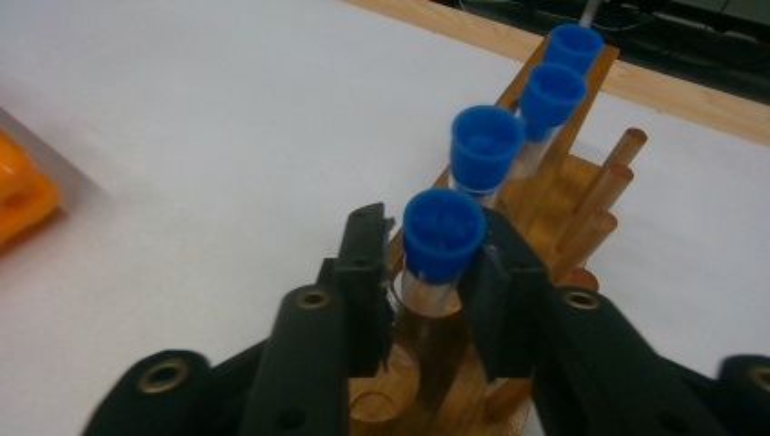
Q: what sideways direction should the blue-capped tube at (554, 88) move in to be centred in the image horizontally?
A: left
Q: For grasp planning: is the width of the blue cap at (445, 222) less than 1.5 inches?
A: yes
Q: On the screen, to get to the blue-capped tube, which vertical direction does the blue cap at (445, 222) need to take?
A: up
